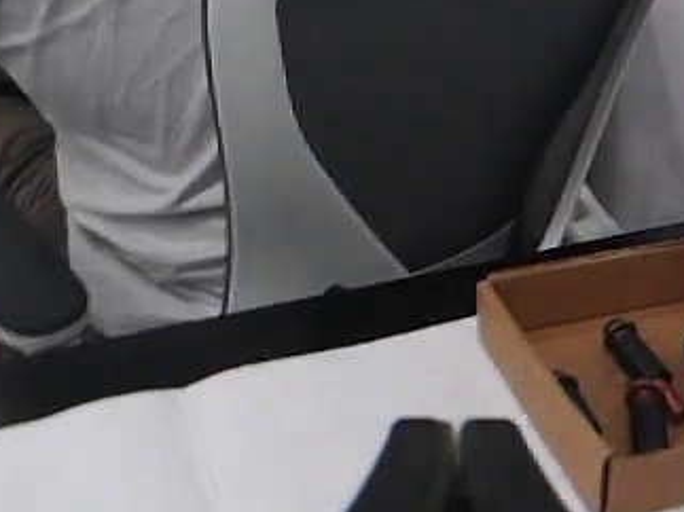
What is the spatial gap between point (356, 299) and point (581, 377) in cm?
15.2

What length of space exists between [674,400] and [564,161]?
1.288 feet

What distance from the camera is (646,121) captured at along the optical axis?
1.404 meters

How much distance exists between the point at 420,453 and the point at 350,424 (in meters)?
0.439

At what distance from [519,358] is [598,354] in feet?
0.227

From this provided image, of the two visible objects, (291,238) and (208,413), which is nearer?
(208,413)

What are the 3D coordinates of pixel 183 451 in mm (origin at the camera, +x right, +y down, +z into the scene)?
(-77, 96, 528)

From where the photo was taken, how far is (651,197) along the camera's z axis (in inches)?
56.32

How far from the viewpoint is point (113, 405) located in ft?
1.843

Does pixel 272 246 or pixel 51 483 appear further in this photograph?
pixel 272 246

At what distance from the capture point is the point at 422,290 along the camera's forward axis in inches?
25.54

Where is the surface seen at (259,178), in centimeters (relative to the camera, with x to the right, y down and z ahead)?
(-5.5, -5.3, 71.4)

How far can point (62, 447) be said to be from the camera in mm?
536

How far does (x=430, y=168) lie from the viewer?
0.779m

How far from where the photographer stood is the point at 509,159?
32.92 inches

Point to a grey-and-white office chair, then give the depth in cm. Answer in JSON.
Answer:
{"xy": [443, 32], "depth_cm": 68.7}

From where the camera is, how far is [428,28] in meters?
0.680

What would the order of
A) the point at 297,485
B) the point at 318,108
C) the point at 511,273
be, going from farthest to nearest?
the point at 318,108 → the point at 511,273 → the point at 297,485
